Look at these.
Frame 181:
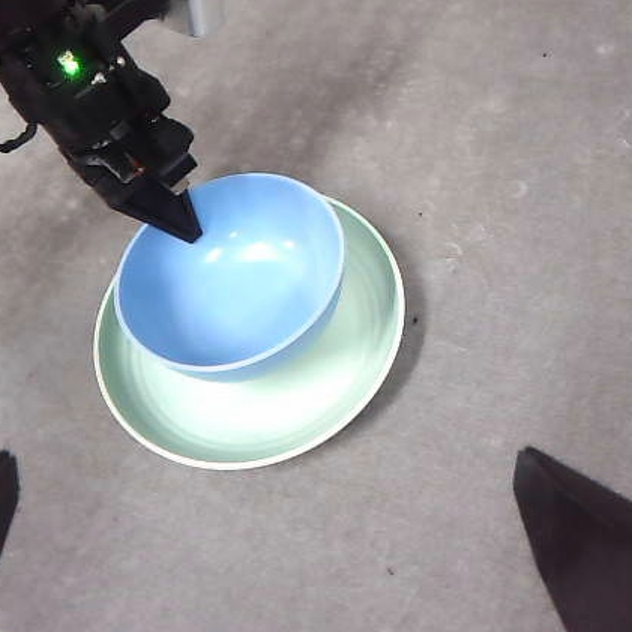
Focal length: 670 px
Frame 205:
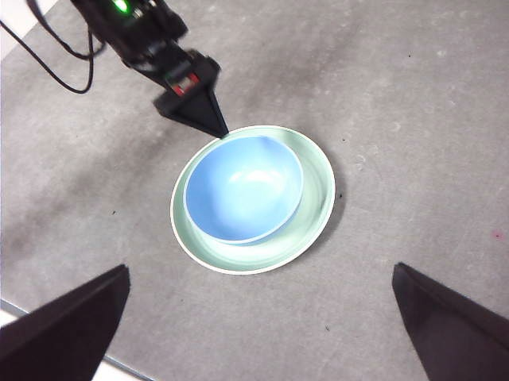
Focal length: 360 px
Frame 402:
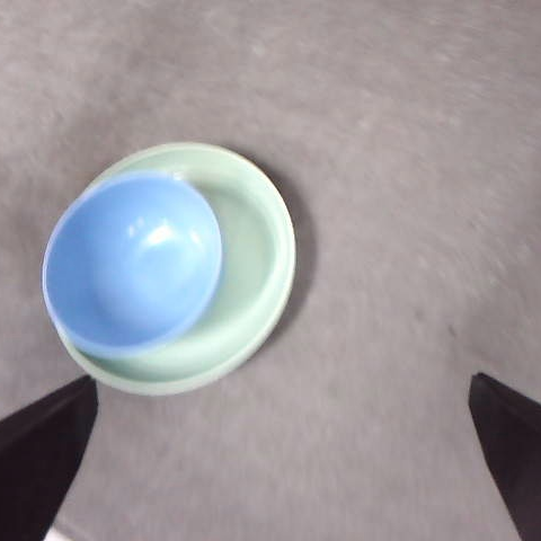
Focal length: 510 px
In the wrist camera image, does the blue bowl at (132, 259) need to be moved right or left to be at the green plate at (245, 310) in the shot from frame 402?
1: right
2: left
1: right
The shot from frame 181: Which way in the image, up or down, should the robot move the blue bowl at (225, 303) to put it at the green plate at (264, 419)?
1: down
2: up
1: down
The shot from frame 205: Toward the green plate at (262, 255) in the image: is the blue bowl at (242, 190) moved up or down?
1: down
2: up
1: down
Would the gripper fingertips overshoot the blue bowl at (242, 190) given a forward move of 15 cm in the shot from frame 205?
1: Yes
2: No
2: No
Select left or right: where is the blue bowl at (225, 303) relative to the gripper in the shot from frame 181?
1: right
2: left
2: left
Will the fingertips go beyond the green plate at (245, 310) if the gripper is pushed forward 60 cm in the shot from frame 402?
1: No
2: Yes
2: Yes
